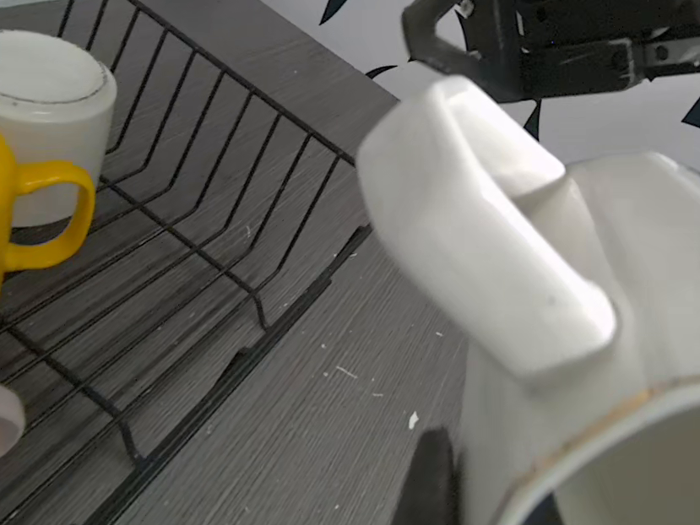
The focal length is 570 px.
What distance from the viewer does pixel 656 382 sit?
0.059 meters

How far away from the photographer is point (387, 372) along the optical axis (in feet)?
1.464

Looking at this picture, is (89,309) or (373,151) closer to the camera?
(373,151)

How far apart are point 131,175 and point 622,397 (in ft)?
1.494

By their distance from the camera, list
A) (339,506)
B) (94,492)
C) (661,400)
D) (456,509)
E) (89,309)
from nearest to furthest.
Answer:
(661,400) < (456,509) < (94,492) < (339,506) < (89,309)

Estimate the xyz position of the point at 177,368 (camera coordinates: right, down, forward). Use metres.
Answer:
(-0.099, 0.056, 0.396)

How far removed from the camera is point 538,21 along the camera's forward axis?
0.228 meters

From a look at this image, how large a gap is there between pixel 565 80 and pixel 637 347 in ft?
0.609

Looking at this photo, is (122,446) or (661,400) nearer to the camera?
(661,400)

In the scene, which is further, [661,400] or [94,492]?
[94,492]

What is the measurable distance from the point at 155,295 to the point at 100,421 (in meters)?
0.084

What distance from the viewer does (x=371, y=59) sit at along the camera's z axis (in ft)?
2.619

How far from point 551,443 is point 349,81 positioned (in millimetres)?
692

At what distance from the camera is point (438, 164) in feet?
0.209

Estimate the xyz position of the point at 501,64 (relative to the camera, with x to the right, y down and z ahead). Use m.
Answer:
(0.065, -0.079, 0.226)

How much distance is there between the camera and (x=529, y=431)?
0.227 feet

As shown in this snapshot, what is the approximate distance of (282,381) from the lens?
0.415 metres

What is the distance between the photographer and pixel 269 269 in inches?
18.51

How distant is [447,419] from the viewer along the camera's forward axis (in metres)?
0.439

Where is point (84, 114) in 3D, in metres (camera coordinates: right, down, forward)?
(-0.148, -0.083, 0.356)

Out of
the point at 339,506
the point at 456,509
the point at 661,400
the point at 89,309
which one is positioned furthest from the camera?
the point at 89,309

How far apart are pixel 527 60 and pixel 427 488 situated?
7.71 inches

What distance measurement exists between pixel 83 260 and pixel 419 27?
310 millimetres
